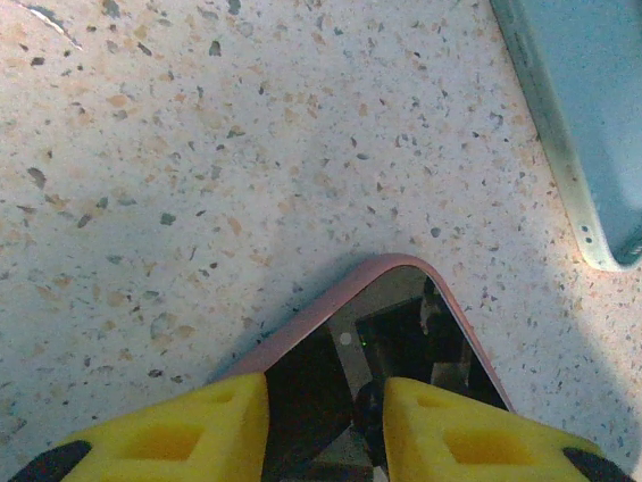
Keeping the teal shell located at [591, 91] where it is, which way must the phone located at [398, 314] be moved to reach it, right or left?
Right.
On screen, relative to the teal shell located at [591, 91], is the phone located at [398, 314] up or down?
Down.
